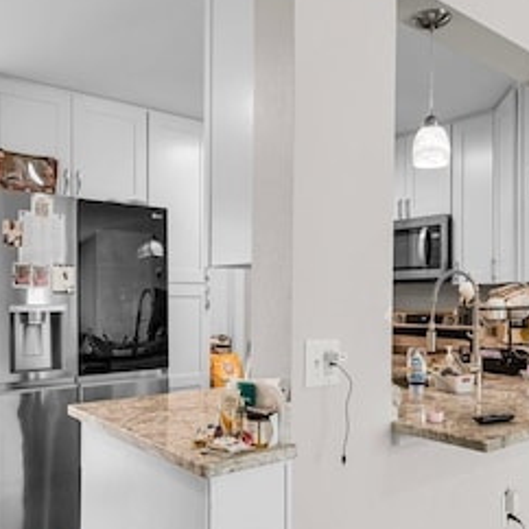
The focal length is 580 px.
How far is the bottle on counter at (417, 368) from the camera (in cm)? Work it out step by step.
Endpoints: (416, 347), (416, 395)
True span ≈ 17.2 cm
Span in the image = 395 − 347 = 48 px
Distance = focal length × true span ÷ span in the image = 580 × 17.2 ÷ 48 = 207.8 cm
